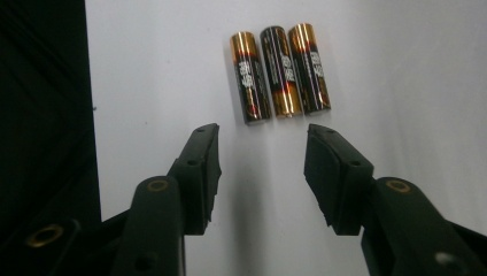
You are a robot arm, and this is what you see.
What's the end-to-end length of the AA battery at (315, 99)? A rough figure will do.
close to 5cm
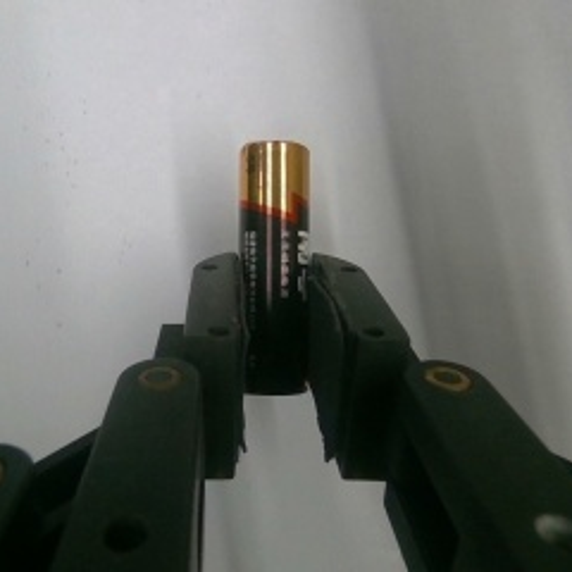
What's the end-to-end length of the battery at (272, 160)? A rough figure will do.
close to 5cm
